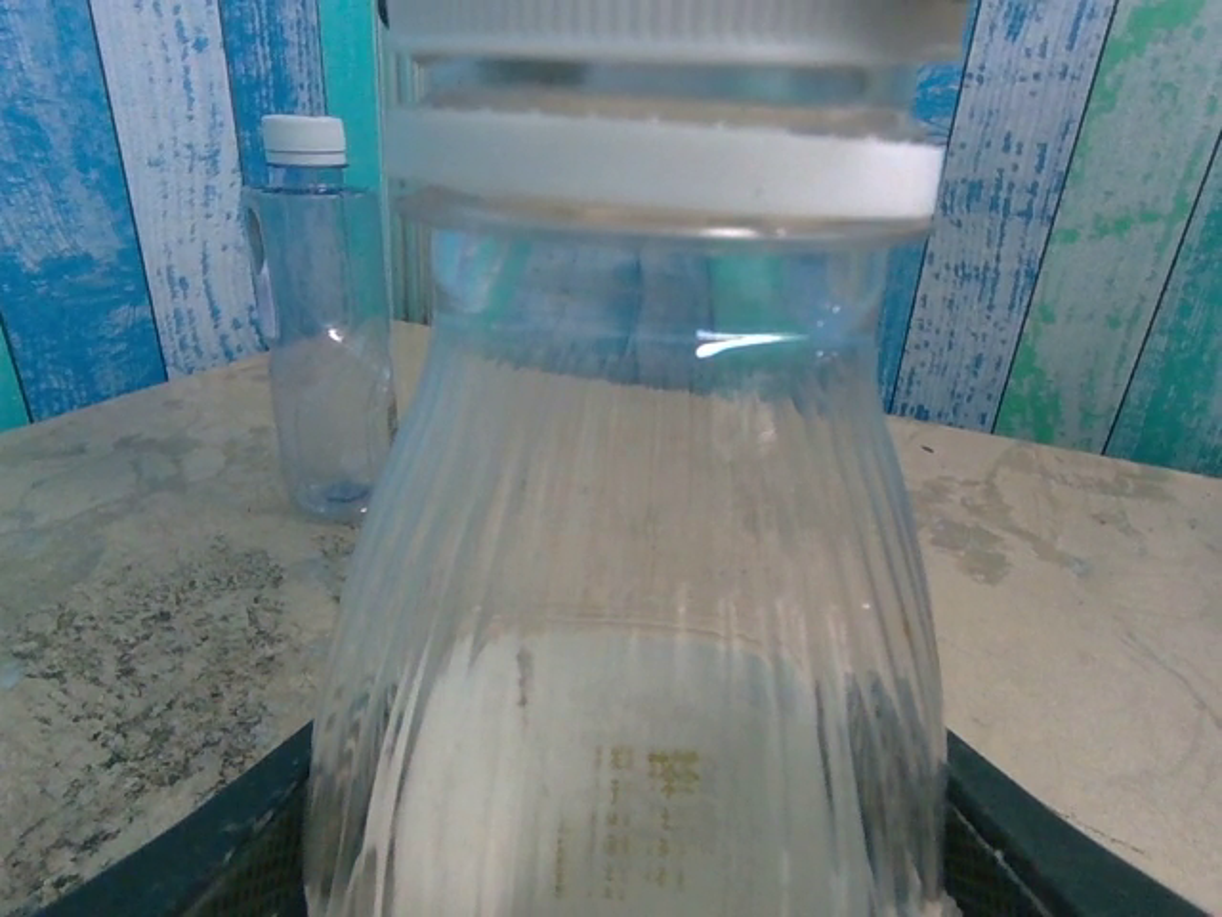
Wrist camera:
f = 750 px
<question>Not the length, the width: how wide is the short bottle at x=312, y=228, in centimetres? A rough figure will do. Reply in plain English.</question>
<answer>The span of the short bottle at x=312, y=228 from edge to edge is 5 centimetres.</answer>
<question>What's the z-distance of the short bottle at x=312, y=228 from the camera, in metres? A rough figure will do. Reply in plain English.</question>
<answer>The camera sees the short bottle at x=312, y=228 at a depth of 0.31 metres.</answer>
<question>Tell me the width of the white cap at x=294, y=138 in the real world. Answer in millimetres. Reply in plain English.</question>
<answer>The width across the white cap at x=294, y=138 works out to 19 millimetres.</answer>
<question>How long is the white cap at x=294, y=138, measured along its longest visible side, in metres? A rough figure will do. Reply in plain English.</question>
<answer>The estimated length of the white cap at x=294, y=138 is 0.03 metres.</answer>
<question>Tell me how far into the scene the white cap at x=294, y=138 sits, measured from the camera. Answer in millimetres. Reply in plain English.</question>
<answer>From where the picture was taken, the white cap at x=294, y=138 is about 298 millimetres away.</answer>
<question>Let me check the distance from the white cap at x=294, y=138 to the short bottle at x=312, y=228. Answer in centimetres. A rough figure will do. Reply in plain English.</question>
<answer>The Euclidean distance from the white cap at x=294, y=138 to the short bottle at x=312, y=228 measures 3 centimetres.</answer>
